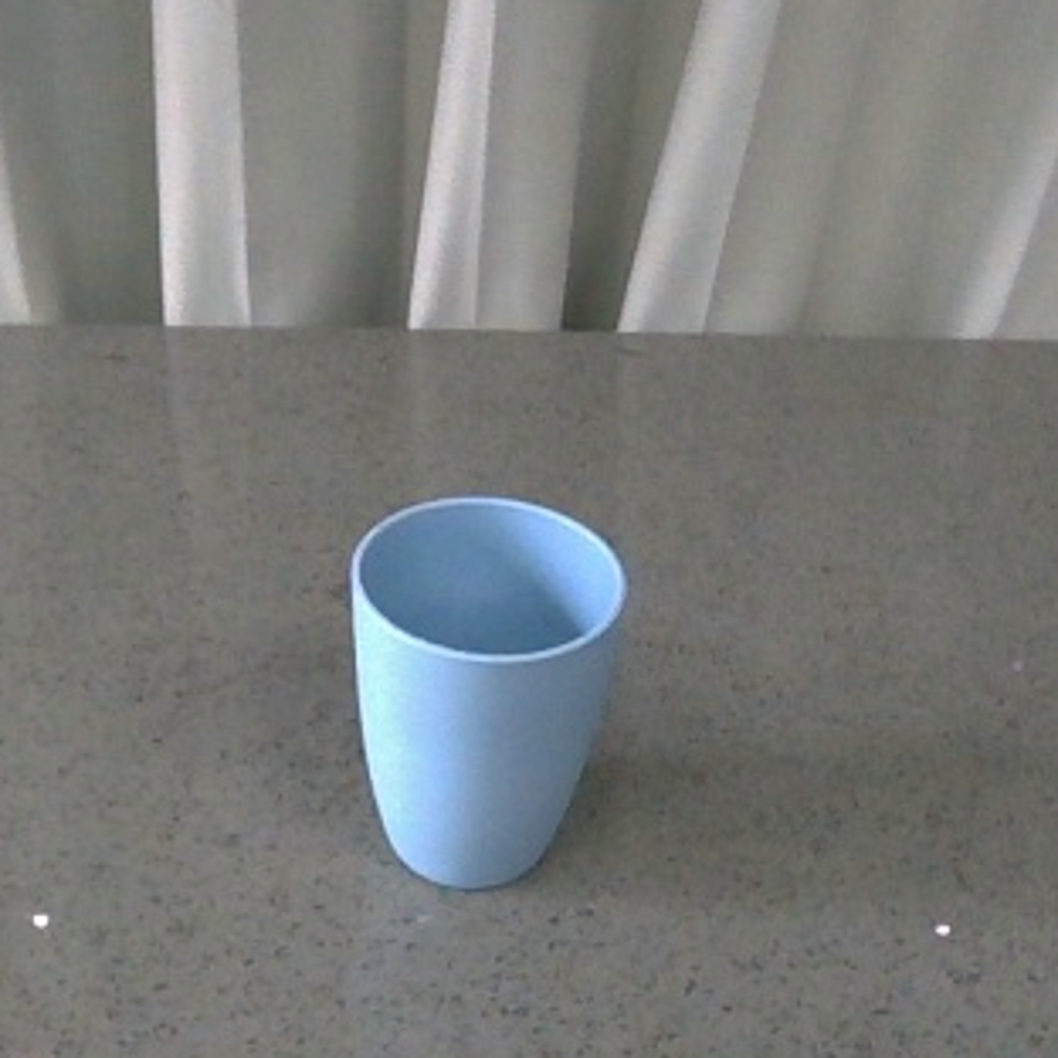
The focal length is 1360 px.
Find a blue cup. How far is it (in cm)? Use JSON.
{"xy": [483, 598], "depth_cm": 42.7}
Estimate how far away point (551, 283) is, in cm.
74.0
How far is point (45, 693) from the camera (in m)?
0.48
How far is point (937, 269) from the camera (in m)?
0.75
